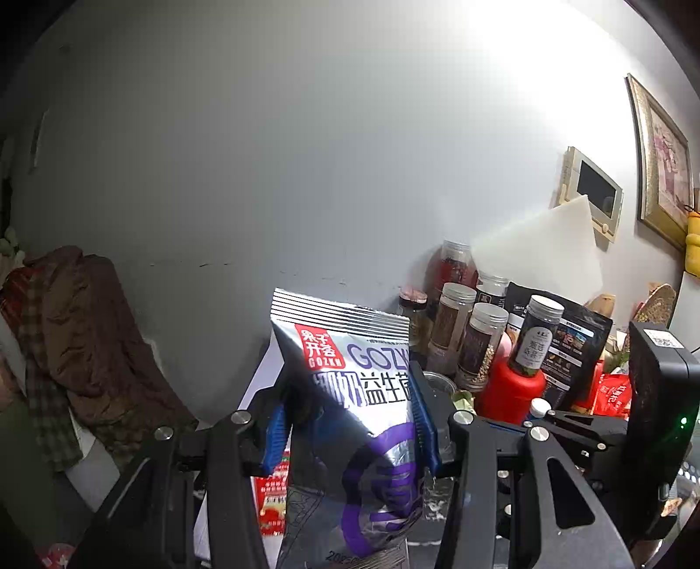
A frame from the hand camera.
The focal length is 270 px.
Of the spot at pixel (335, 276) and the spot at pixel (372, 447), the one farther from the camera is the spot at pixel (335, 276).
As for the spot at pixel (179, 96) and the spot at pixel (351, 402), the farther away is the spot at pixel (179, 96).
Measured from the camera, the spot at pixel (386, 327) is 11 cm away.
